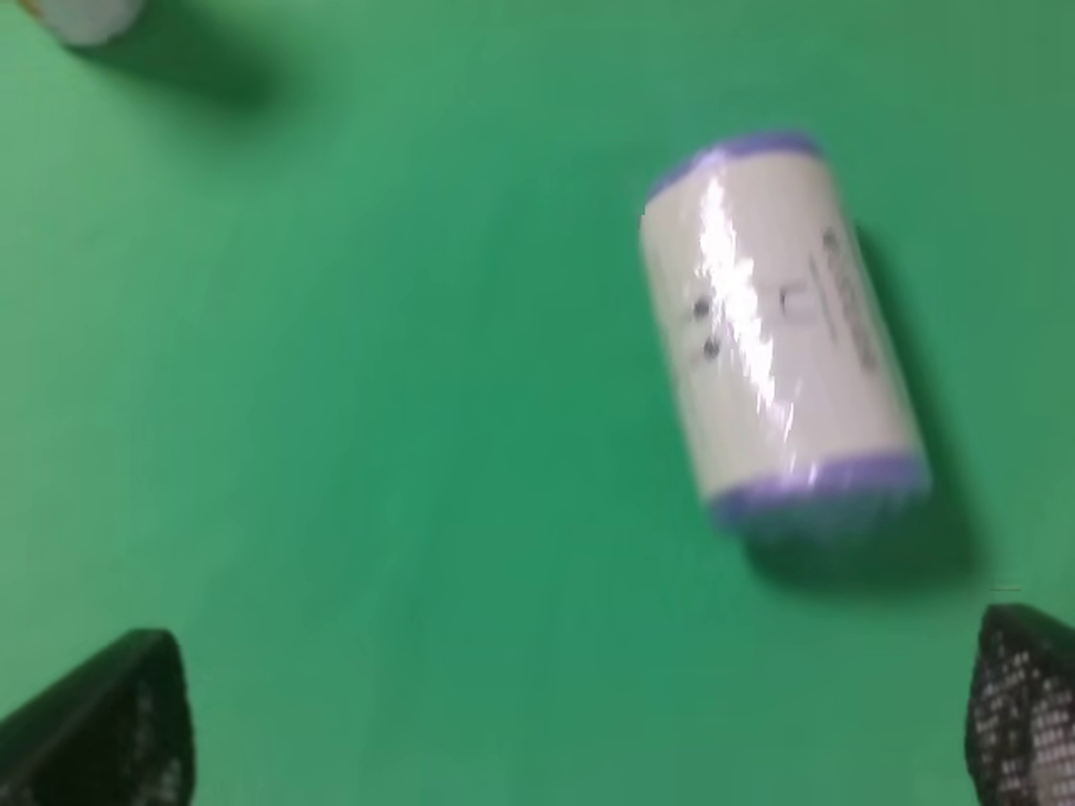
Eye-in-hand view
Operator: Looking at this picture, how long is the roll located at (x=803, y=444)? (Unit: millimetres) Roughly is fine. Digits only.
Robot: 119
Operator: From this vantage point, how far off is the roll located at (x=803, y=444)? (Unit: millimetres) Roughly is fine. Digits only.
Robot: 272
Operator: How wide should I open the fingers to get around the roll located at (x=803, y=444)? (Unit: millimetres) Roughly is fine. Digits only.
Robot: 61
